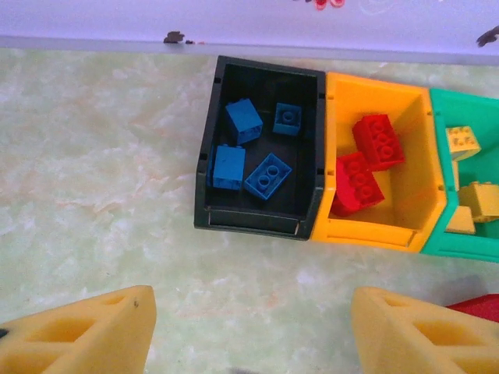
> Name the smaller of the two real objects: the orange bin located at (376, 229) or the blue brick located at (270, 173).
The blue brick.
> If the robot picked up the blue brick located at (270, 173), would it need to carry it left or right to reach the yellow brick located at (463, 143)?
Right.
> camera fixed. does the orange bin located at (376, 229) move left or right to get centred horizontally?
Left.
